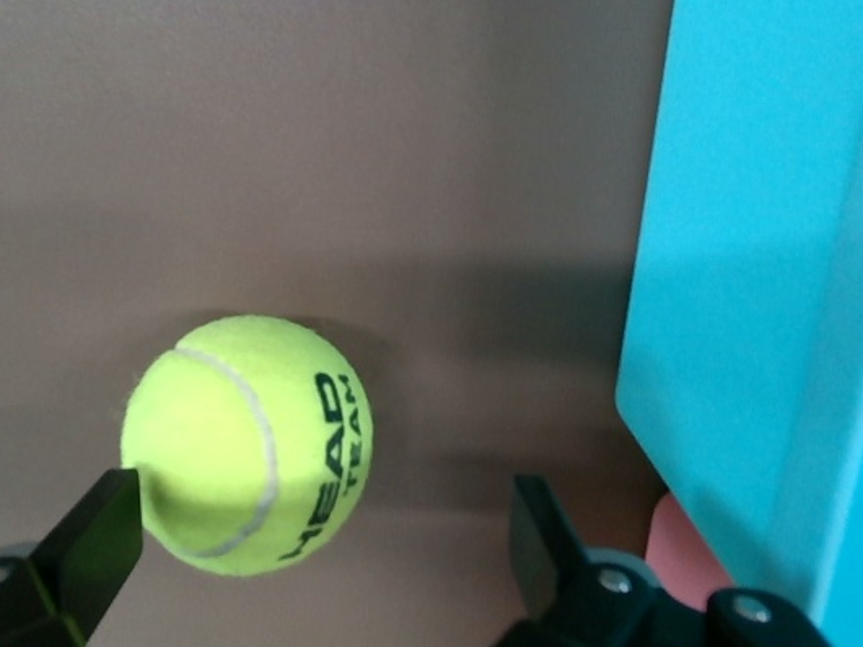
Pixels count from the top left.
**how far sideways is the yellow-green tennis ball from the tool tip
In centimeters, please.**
left by 1.9cm

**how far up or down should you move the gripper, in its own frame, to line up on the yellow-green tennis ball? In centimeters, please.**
up by 2.1cm

